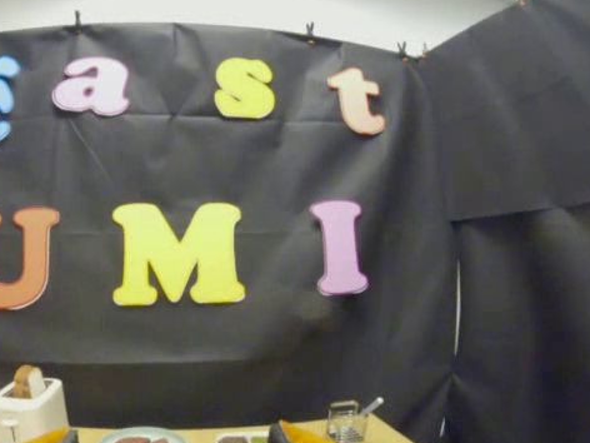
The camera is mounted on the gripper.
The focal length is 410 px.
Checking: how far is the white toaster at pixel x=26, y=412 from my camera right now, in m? Close to 0.558 metres.
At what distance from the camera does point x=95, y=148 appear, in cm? Somewhere near 104.8 centimetres.
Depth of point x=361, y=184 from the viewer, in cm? 129.5 centimetres or so.
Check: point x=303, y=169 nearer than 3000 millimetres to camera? yes
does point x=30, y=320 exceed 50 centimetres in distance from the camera yes
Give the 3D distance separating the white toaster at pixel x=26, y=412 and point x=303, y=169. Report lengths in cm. The distance is about 103.9 centimetres.
